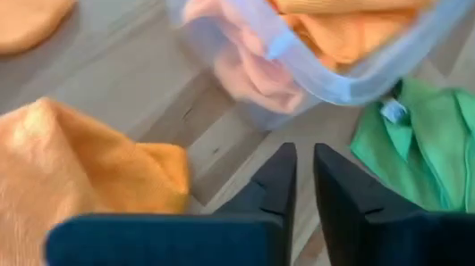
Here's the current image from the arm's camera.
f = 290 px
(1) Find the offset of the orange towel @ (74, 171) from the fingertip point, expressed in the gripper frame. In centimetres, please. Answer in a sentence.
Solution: Expressed in the hand's own frame, the displacement to the orange towel @ (74, 171) is 13.8cm to the left, 4.2cm down and 5.6cm forward.
